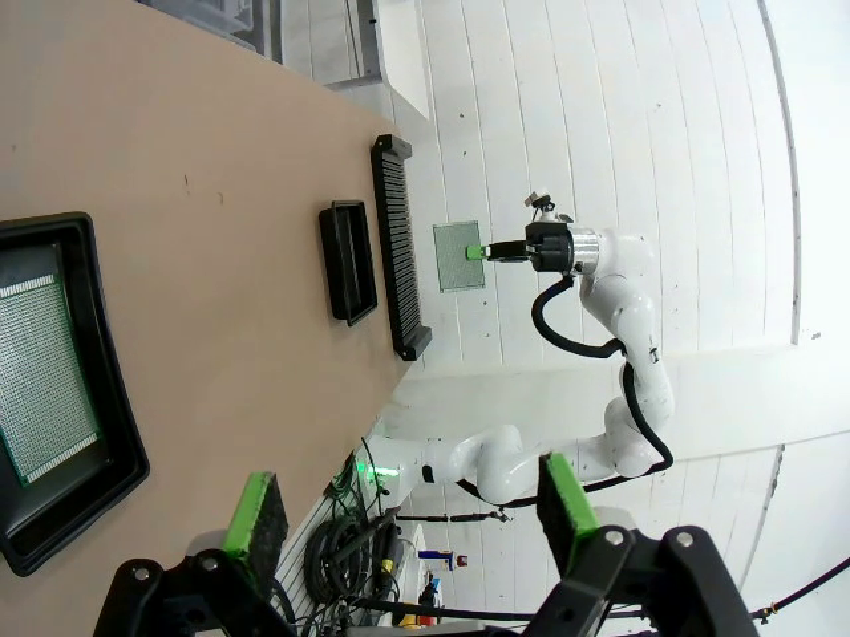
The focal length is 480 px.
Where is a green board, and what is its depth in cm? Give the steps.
Pixel: (457, 256)
Edges: (455, 223), (462, 289)
Apparent span = √((462 - 455)² + (289 - 223)²) = 66 px
True span ≈ 11.3 cm
Distance = focal length · true span / apparent span = 480 · 11.3 / 66 = 82.2 cm
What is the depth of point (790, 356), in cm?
181.7
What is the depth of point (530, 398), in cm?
217.1
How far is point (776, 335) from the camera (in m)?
1.826
